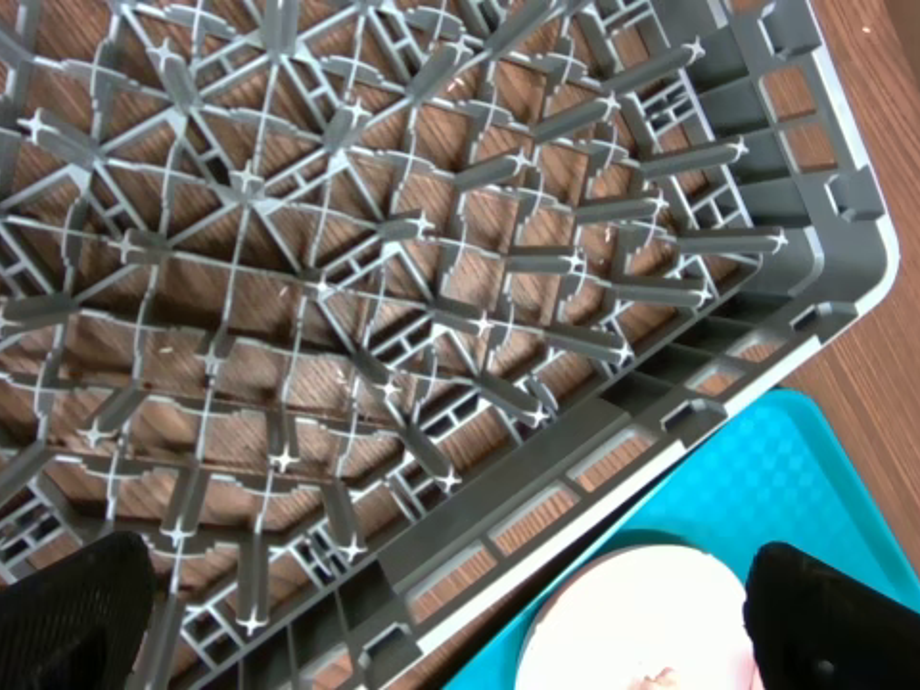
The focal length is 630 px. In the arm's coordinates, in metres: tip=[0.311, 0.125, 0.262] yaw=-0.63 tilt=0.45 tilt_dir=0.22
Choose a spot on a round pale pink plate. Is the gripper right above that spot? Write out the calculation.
Round pale pink plate: at (639, 623)
Spot straight below the gripper: (305, 352)
Offset right in the picture ≈ 0.216 m
Offset up in the picture ≈ -0.190 m
Picture right, in the arm's axes = (cos(yaw), sin(yaw)) = (cos(-0.63), sin(-0.63)) = (0.808, -0.589)
Picture up, in the arm's axes = (-sin(yaw), cos(yaw)) = (0.589, 0.808)
Move = offset right × picture right + offset up × picture up = 0.216 × (0.808, -0.589) + (-0.190) × (0.589, 0.808) = (0.063, -0.281) m
Target = tip + move = (0.311, 0.125) + (0.063, -0.281) = (0.374, -0.156) m
Length of the move = √(0.063² + (-0.281)²) = 0.288 m
Lined up (within 0.02 m)? 0.288 ≥ 0.02, so no
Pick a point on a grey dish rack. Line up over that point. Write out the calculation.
Grey dish rack: at (781, 211)
Spot straight below the gripper: (305, 352)
Offset right in the picture ≈ 0.280 m
Offset up in the picture ≈ 0.084 m
Picture right, in the arm's axes = (cos(yaw), sin(yaw)) = (cos(-0.63), sin(-0.63)) = (0.808, -0.589)
Picture up, in the arm's axes = (-sin(yaw), cos(yaw)) = (0.589, 0.808)
Move = offset right × picture right + offset up × picture up = 0.280 × (0.808, -0.589) + 0.084 × (0.589, 0.808) = (0.276, -0.097) m
Target = tip + move = (0.311, 0.125) + (0.276, -0.097) = (0.587, 0.028) m
Length of the move = √(0.276² + (-0.097)²) = 0.293 m
Lined up to begin with (within 0.02 m)? 0.293 ≥ 0.02, so no
